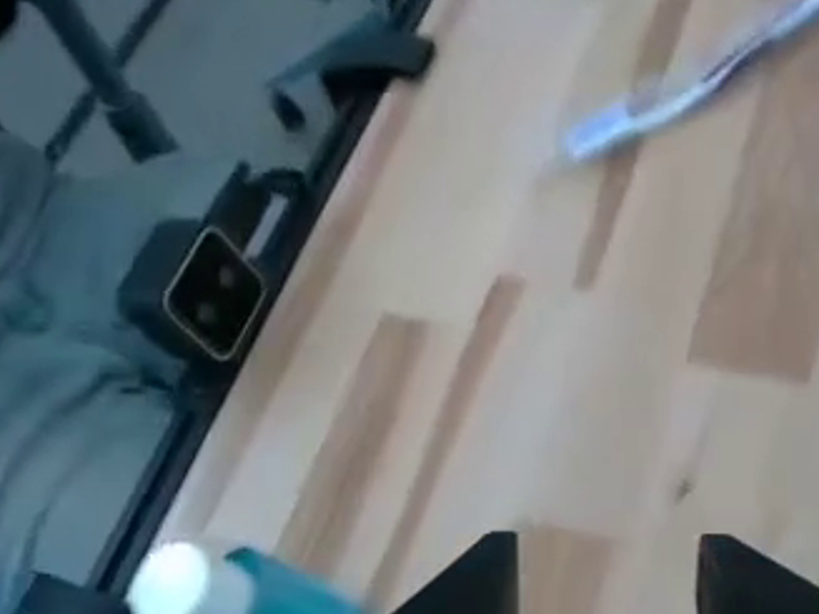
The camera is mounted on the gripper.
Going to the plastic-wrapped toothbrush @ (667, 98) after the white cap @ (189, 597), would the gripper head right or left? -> right
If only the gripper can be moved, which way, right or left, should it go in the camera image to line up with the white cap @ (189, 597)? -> left
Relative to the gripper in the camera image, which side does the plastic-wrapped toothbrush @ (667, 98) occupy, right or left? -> right
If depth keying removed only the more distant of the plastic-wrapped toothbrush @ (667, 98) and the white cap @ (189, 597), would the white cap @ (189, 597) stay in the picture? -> yes
